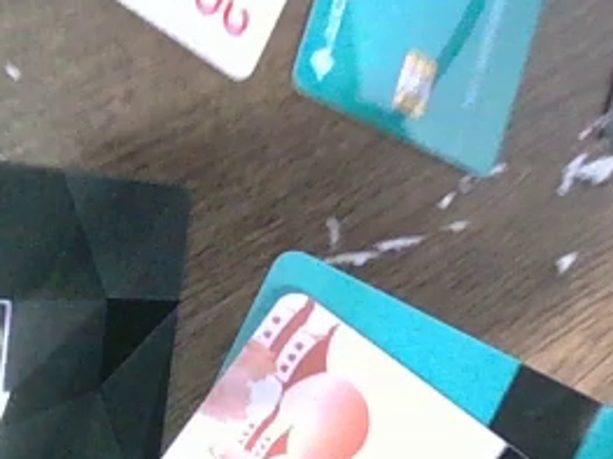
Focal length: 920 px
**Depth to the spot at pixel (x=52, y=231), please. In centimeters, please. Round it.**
About 14 cm.

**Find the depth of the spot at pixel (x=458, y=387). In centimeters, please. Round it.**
About 12 cm.

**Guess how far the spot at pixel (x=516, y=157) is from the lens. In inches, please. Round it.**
About 8 in.

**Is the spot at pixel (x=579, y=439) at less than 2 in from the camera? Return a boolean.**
False

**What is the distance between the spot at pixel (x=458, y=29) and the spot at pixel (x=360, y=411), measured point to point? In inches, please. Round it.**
About 4 in.

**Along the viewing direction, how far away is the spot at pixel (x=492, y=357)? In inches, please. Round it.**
About 5 in.

